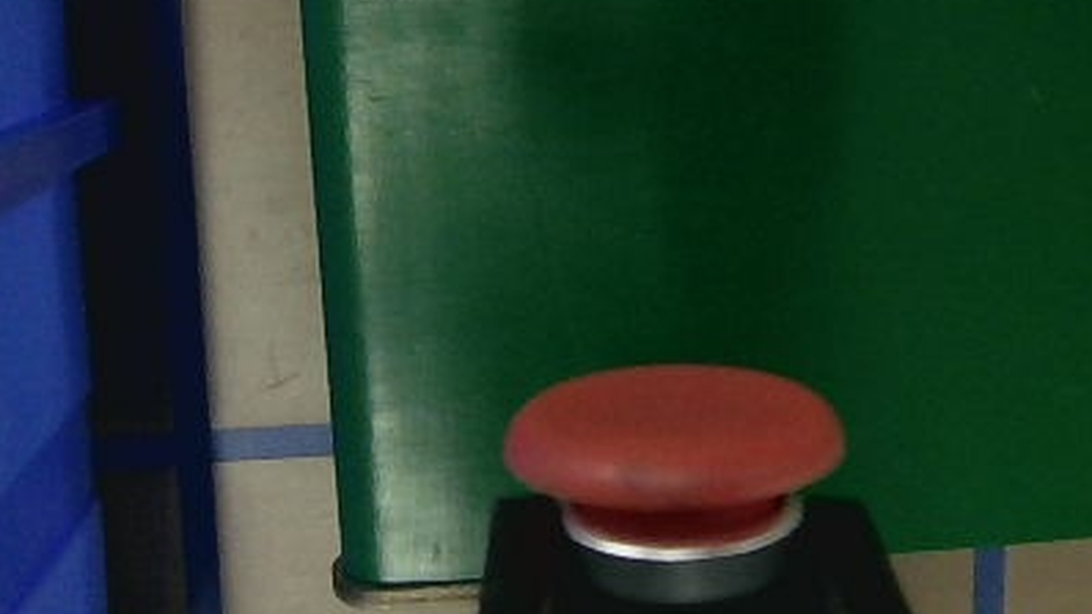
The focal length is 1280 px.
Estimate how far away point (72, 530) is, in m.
0.348
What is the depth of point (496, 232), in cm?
30.0
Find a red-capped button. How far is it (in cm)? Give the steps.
Location: (661, 455)
Edges: (507, 455), (840, 455)
Size in pixels = 840 - 507 = 333 px
Real size ≈ 3.7 cm
Depth = focal length · real size / size in pixels = 1280 · 3.7 / 333 = 14.2 cm
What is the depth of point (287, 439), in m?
0.376
